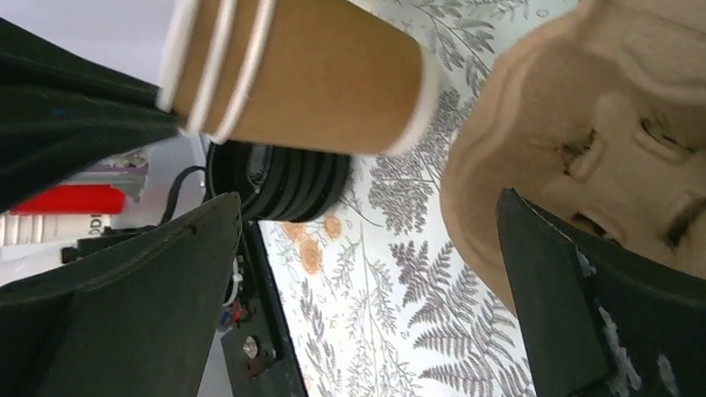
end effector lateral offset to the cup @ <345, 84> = left by 1 cm
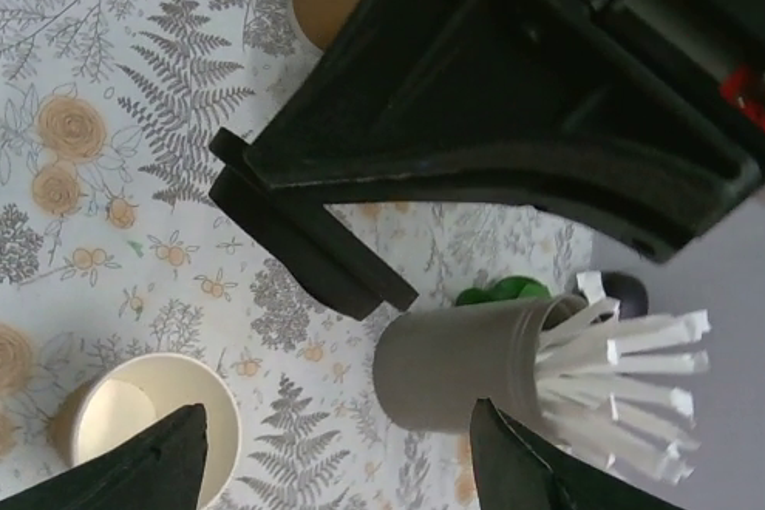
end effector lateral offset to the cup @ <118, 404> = left by 14 cm
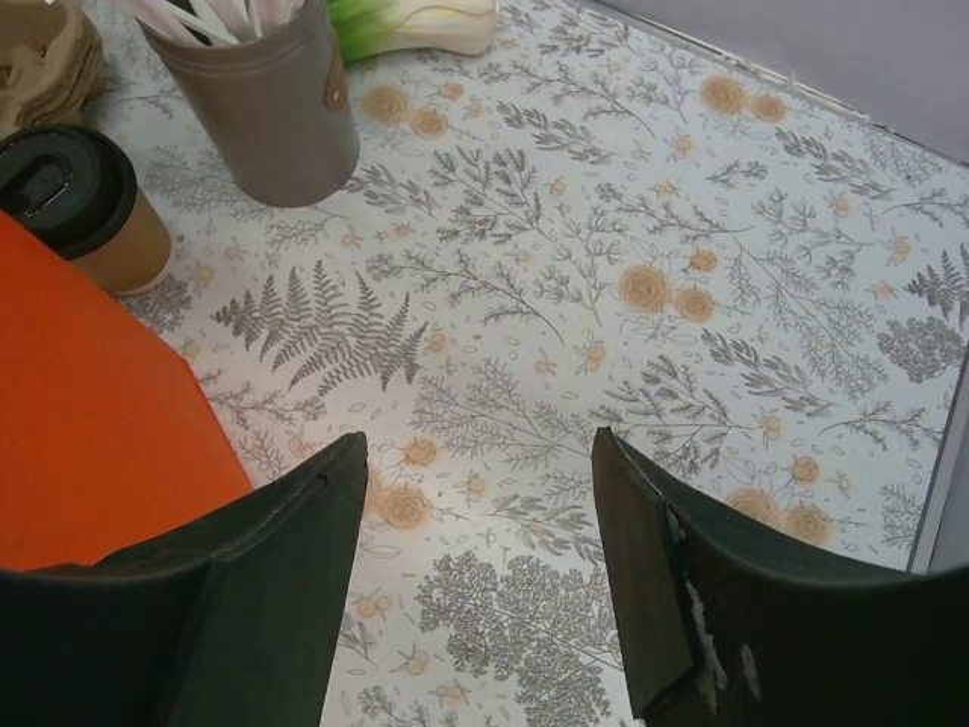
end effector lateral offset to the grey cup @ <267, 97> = left by 13 cm
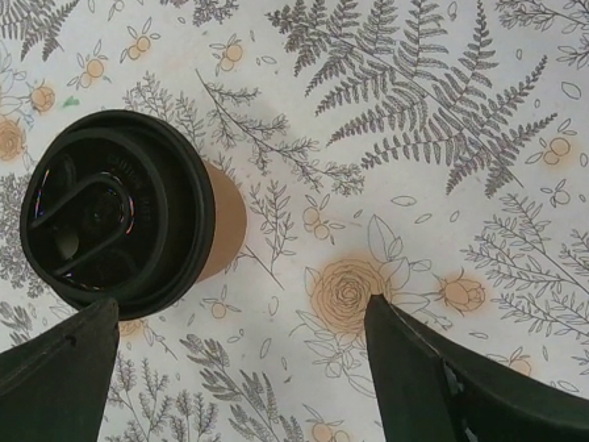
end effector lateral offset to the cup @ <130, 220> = left by 4 cm
